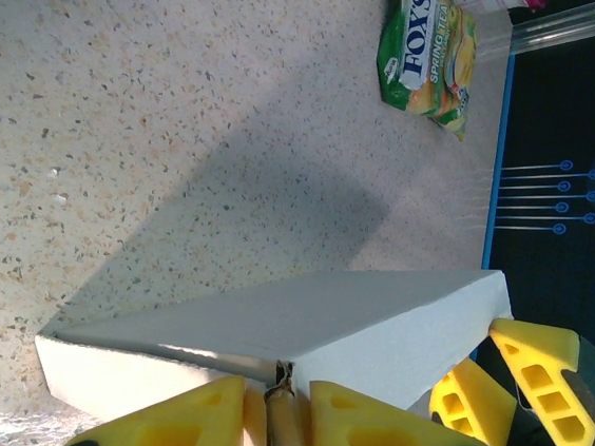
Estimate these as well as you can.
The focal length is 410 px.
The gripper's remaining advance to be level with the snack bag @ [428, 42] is 36.3 cm.
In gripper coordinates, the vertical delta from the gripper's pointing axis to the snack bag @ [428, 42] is 7.5 cm up.
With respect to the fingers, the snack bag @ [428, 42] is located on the right.
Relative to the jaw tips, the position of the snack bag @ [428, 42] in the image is higher.
